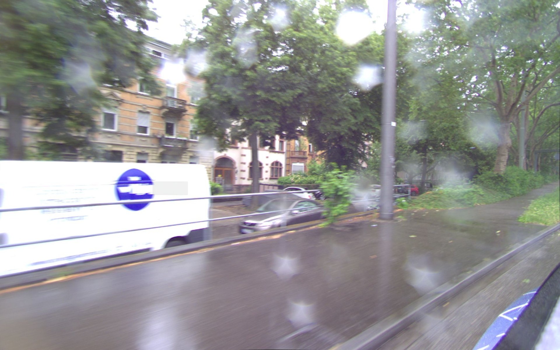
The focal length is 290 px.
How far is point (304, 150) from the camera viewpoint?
4171 centimetres

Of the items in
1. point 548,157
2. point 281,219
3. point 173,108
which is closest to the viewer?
point 281,219

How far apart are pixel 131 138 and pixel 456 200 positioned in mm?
23955

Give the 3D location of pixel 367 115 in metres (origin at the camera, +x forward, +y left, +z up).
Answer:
(20.79, -6.55, 3.86)

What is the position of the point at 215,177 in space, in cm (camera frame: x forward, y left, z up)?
(3133, 658, -60)

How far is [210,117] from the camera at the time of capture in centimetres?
1569

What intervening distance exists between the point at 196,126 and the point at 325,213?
13.1 metres

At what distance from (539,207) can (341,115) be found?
12.6 m

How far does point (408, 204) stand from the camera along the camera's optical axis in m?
11.2

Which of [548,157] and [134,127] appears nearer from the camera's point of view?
[134,127]

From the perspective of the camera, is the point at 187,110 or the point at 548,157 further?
the point at 548,157

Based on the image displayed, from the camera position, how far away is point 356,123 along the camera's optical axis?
20822 millimetres

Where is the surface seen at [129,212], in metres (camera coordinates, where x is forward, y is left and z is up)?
(6.09, 3.09, -0.83)

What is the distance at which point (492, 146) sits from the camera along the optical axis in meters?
51.4

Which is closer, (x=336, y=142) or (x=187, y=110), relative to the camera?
(x=336, y=142)

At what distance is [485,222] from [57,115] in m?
16.3

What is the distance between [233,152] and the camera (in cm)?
3280

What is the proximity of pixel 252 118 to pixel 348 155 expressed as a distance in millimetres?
13102

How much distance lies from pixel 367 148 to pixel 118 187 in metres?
21.8

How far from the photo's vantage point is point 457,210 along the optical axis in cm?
1196

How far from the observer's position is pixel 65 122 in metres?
13.8

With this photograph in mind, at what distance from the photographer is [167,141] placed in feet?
85.6

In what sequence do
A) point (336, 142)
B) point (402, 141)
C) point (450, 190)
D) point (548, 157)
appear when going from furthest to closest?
point (548, 157)
point (402, 141)
point (336, 142)
point (450, 190)
